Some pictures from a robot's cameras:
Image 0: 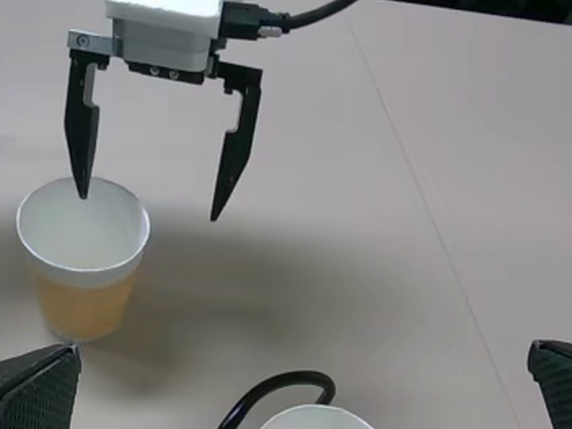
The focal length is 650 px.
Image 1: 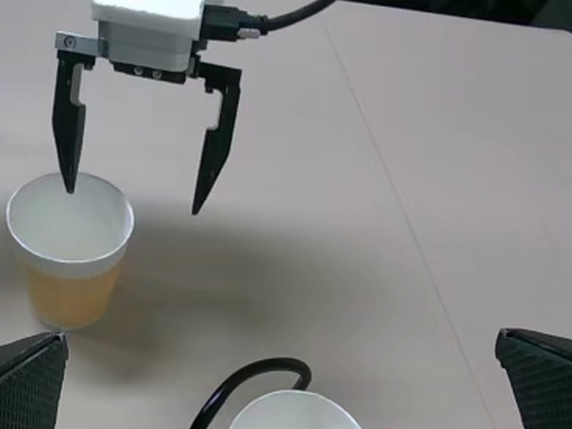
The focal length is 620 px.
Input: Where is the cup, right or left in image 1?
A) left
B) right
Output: A) left
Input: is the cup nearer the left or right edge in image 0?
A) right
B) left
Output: B) left
